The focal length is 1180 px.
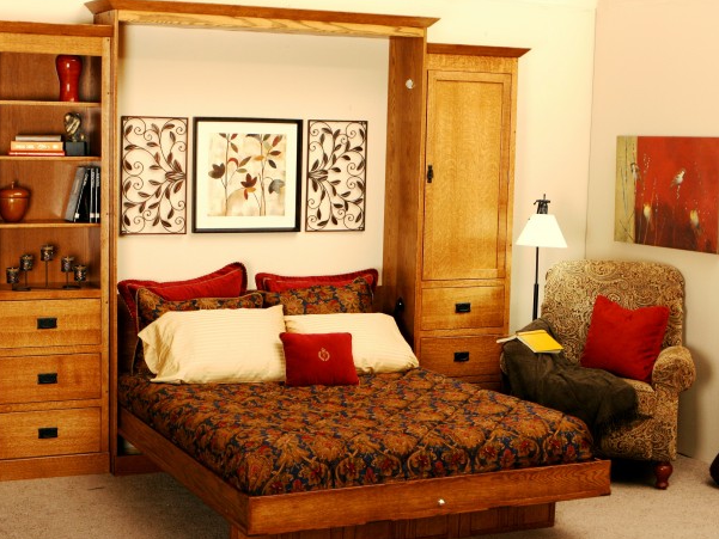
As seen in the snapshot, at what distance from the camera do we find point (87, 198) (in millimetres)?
5422

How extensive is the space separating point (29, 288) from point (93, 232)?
0.42 metres

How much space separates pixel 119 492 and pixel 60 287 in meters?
1.02

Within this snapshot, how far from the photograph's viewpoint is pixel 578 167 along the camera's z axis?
664cm

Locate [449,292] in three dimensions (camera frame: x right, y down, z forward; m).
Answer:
(0.46, 0.12, 6.02)

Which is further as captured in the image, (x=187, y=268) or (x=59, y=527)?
(x=187, y=268)

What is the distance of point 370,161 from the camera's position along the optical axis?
243 inches

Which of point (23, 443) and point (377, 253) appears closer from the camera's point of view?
point (23, 443)

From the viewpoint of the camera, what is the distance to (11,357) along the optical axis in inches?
207

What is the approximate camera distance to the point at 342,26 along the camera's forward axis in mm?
5582

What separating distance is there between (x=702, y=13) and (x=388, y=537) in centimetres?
312

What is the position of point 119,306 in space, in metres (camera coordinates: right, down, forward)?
(-1.15, 0.18, 5.63)

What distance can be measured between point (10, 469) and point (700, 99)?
374cm

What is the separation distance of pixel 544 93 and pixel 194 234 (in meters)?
2.12

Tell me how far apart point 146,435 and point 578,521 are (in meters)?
1.86

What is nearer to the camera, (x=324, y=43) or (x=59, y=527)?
(x=59, y=527)

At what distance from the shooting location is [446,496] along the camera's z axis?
14.1ft

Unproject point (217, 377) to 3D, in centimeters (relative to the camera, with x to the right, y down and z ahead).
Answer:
(-63, 47, 517)

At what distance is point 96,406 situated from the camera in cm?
543

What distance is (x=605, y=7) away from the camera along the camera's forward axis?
651 cm

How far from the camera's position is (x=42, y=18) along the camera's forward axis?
5.45 metres
